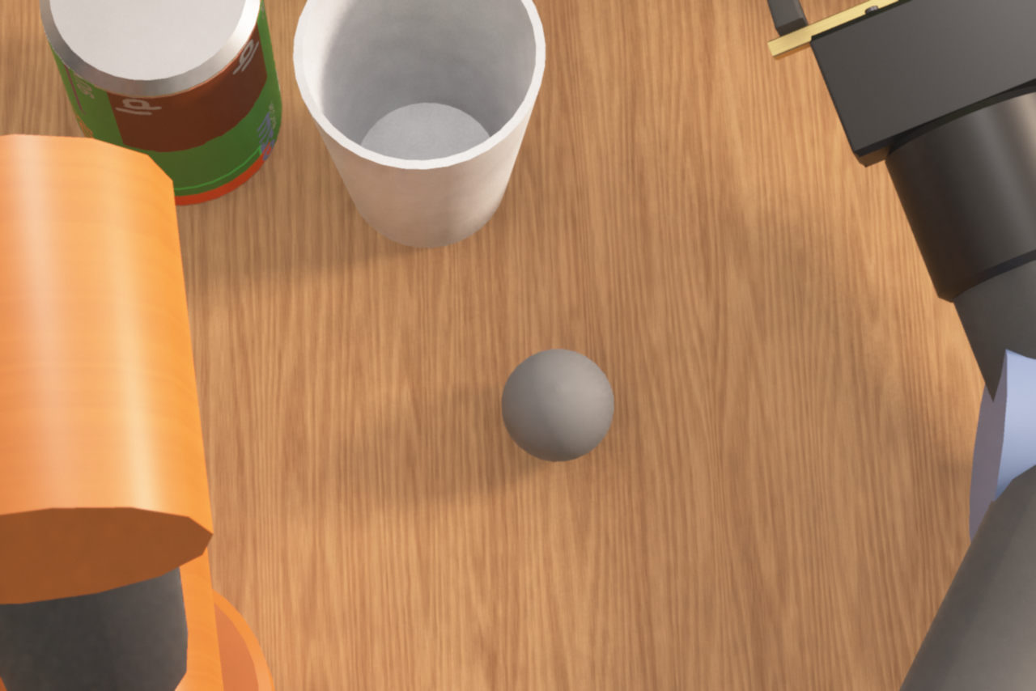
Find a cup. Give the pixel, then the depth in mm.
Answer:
(422, 105), 1072 mm

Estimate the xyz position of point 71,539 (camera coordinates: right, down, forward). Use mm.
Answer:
(-94, 41, 613)

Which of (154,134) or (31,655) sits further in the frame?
(154,134)

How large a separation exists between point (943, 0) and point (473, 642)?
0.900ft

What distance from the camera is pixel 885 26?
3.266 feet

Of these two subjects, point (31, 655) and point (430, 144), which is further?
point (430, 144)

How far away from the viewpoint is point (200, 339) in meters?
1.048

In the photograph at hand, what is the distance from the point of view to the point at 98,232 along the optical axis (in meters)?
0.614

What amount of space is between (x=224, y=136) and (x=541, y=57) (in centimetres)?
12.3

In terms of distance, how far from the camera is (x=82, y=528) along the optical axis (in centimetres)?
60.6

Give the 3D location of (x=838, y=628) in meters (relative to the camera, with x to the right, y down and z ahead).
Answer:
(0.112, 0.099, 1.016)

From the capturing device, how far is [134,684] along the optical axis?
82.6cm

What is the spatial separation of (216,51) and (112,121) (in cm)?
5.2

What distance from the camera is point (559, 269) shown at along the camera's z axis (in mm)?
1057

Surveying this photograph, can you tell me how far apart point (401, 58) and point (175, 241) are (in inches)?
16.06

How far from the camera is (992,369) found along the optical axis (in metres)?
0.982

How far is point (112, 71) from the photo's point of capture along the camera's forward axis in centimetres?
96.1

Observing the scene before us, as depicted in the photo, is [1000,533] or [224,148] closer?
[1000,533]
